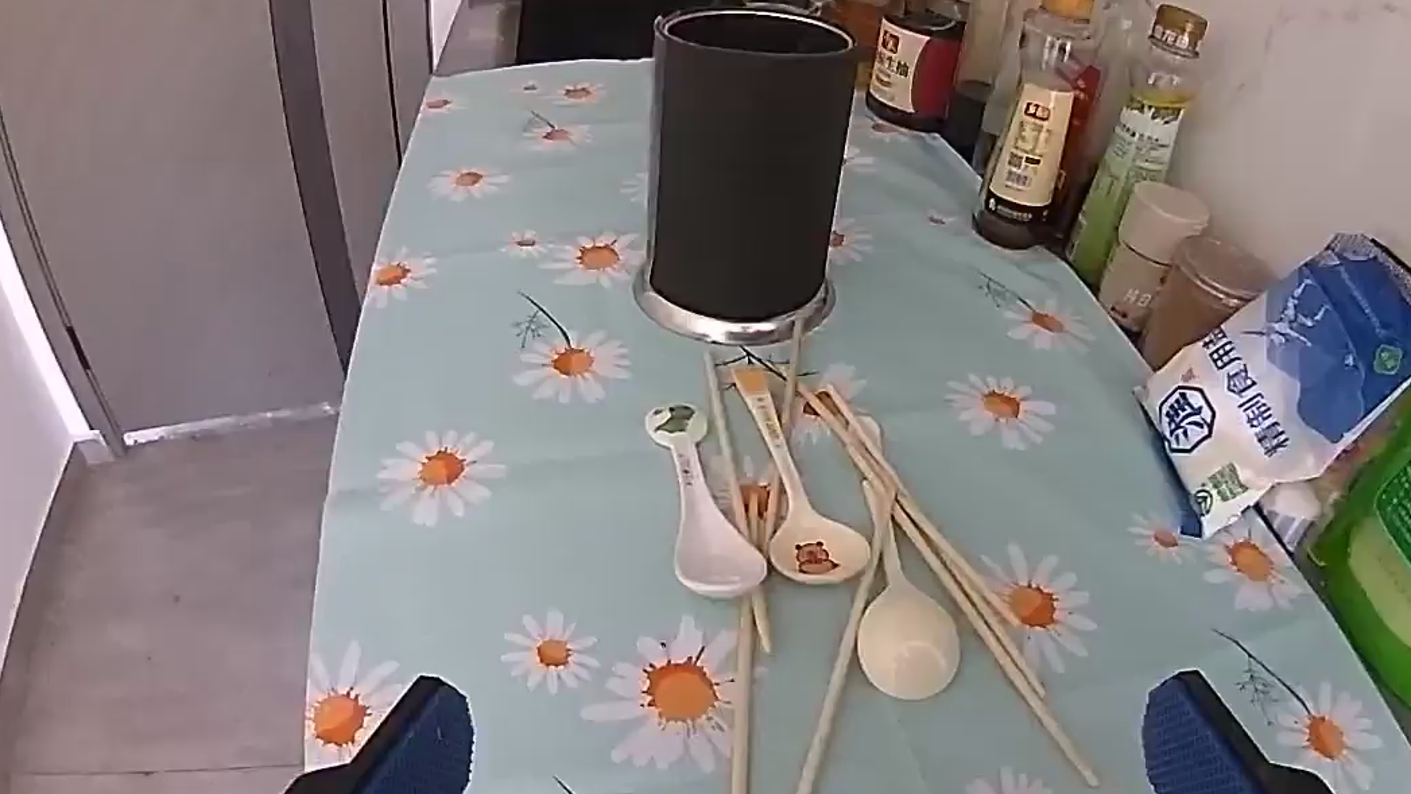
(1) what depth is the white spoon @ [717, 562] at
Options: 17.3 centimeters | 34.5 centimeters | 8.7 centimeters
Solution: 34.5 centimeters
(2) Is the width of the black cylindrical utensil holder above 20 centimeters?
Options: No | Yes
Solution: No
(3) How far apart are the white spoon @ [717, 562] and the black cylindrical utensil holder @ [755, 88] in real space, point to point?
Options: 22.0 centimeters | 40.2 centimeters
Solution: 22.0 centimeters
